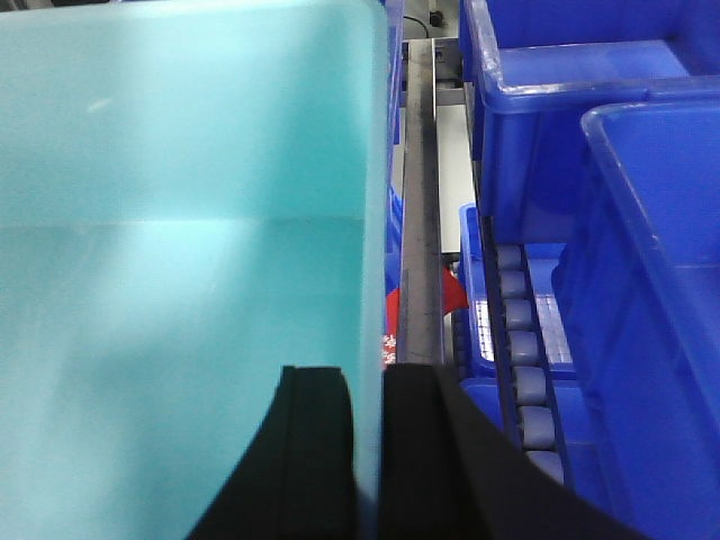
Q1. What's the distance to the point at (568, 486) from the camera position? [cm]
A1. Approximately 40 centimetres

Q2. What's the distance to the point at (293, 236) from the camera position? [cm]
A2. Approximately 26 centimetres

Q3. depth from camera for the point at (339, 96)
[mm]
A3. Approximately 238 millimetres

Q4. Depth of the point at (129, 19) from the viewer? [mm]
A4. Approximately 236 millimetres

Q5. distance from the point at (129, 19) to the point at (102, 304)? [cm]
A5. Approximately 12 centimetres

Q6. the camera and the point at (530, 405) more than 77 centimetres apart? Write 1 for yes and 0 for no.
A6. 0

